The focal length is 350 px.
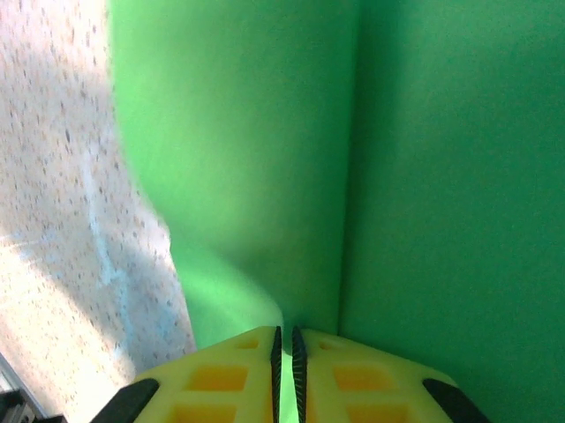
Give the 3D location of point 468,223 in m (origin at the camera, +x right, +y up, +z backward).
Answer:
(0.032, -0.001, -0.060)

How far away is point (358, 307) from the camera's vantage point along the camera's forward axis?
79 mm

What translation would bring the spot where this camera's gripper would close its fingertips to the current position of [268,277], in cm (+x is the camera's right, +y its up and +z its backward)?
(-0.5, 1.8, -0.1)

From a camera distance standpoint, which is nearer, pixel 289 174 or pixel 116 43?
pixel 289 174

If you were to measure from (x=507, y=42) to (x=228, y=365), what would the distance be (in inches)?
2.90

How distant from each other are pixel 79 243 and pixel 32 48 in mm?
89

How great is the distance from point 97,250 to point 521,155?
16.6 centimetres

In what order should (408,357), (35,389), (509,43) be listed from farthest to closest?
(35,389) → (408,357) → (509,43)

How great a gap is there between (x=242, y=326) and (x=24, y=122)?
0.159 metres

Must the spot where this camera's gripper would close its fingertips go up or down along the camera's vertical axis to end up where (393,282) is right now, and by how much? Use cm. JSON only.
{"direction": "up", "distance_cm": 2.1}

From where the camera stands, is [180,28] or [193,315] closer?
[180,28]

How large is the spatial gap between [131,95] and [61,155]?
0.070 meters

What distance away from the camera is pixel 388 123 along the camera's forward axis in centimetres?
6.5

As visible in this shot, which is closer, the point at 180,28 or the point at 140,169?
the point at 180,28

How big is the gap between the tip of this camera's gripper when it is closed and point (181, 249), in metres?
0.049

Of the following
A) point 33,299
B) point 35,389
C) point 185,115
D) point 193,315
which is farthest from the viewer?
point 35,389

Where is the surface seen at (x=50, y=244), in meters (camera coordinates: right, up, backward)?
(-0.136, -0.017, -0.199)

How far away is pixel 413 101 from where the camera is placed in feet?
0.199

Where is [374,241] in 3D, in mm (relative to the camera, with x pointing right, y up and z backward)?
(19, -5, -72)

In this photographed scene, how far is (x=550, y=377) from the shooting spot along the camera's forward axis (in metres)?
0.059

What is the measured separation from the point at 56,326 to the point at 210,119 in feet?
0.738

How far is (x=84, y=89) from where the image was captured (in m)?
0.128

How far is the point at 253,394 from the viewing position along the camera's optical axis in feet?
0.192

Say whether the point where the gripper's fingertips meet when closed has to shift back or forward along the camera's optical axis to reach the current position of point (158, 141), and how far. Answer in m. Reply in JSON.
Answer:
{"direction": "forward", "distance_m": 0.018}

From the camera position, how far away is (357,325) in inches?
3.17

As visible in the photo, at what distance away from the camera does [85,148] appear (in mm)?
140

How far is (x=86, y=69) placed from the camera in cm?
12.4
